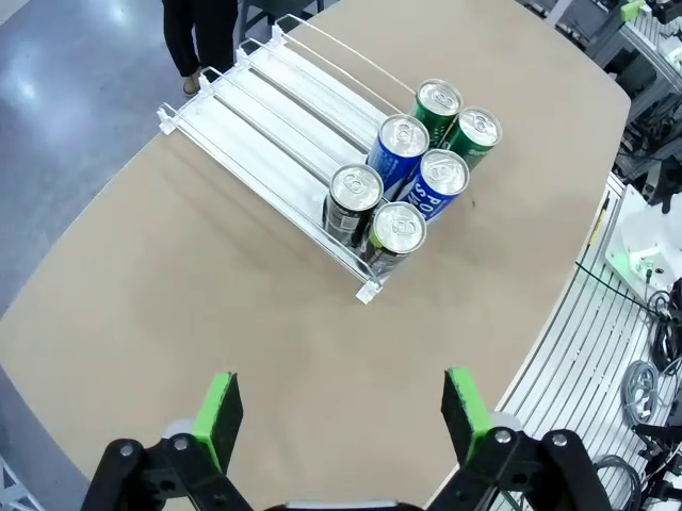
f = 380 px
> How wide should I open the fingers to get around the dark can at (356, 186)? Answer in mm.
about 45 mm
